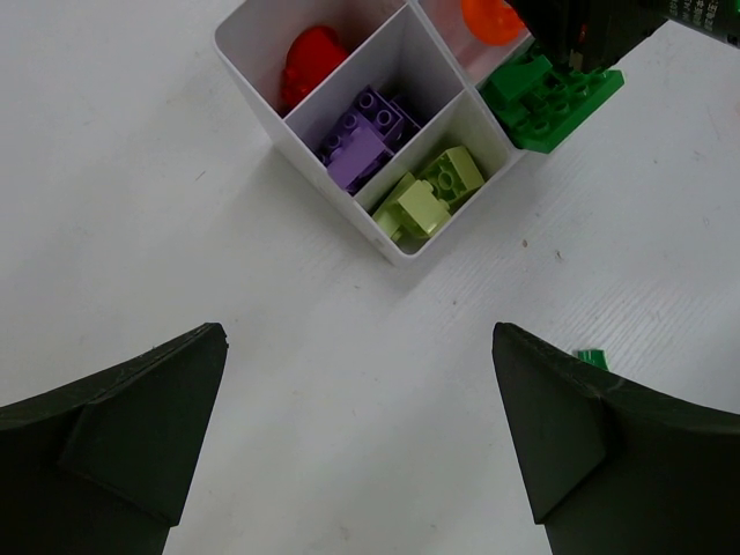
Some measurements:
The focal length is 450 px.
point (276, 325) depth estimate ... 336 mm
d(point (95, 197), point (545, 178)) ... 345 mm
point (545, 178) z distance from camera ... 349 mm
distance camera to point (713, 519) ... 58 mm
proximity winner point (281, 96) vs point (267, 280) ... Point (281, 96)
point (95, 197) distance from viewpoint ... 342 mm
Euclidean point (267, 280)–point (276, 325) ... 34 mm
